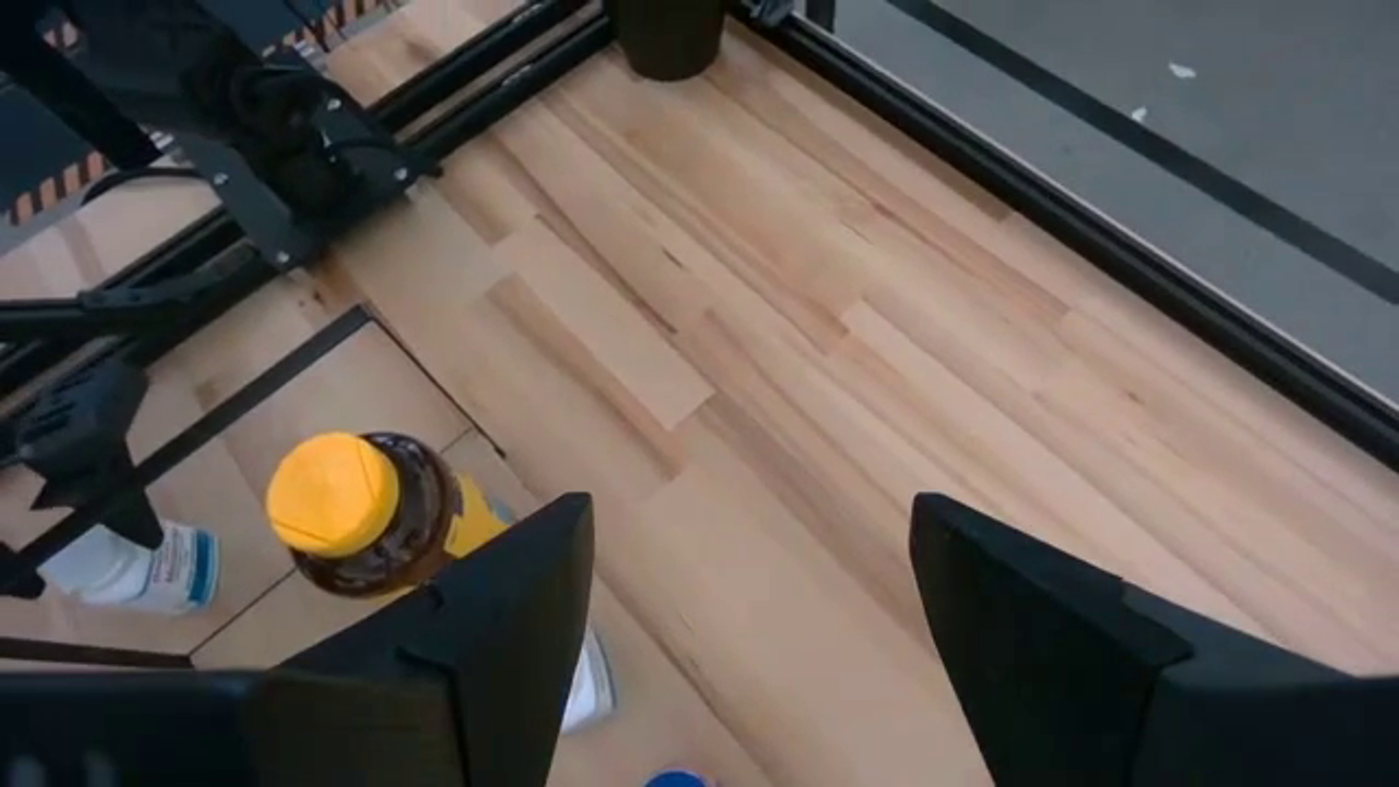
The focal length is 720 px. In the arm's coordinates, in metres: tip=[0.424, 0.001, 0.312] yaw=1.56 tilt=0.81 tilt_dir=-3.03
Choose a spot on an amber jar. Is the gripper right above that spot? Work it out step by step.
Amber jar: pixel (377, 514)
Where the gripper would land: (789, 674)
Gap right in the picture ~ -0.155 m
Gap up in the picture ~ 0.046 m
Picture right, in the arm's axes = (cos(yaw), sin(yaw)) = (cos(1.56), sin(1.56)) = (0.011, 1.000)
Picture up, in the arm's axes = (-sin(yaw), cos(yaw)) = (-1.000, 0.011)
Move = gap right * picture right + gap up * picture up = -0.155 * (0.011, 1.000) + 0.046 * (-1.000, 0.011) = (-0.048, -0.154) m
New position = tip + move = (0.424, 0.001) + (-0.048, -0.154) = (0.376, -0.153) m
Length of the move = sqrt((-0.048)**2 + (-0.154)**2) = 0.161 m
Lined up (within 0.02 m)? 0.161 >= 0.02, so no
